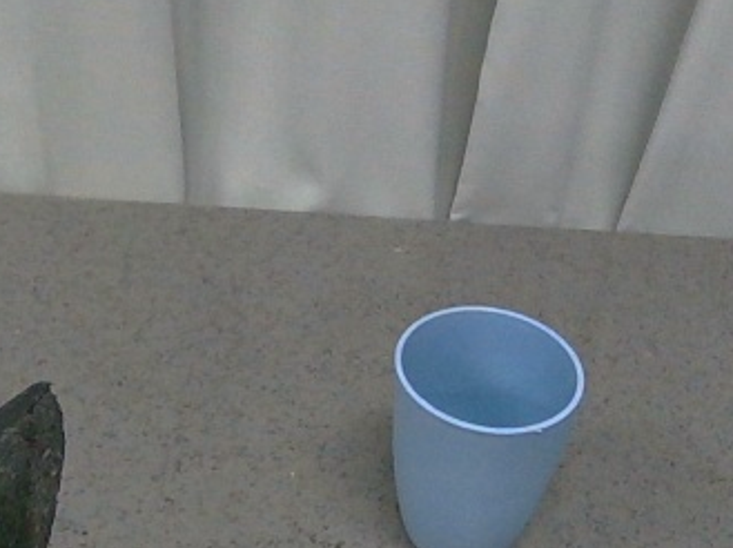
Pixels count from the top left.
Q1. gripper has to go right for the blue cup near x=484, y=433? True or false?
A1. true

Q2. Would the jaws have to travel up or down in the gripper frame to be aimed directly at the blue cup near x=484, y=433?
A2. down

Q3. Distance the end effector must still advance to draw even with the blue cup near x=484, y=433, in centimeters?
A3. approximately 18.5 cm

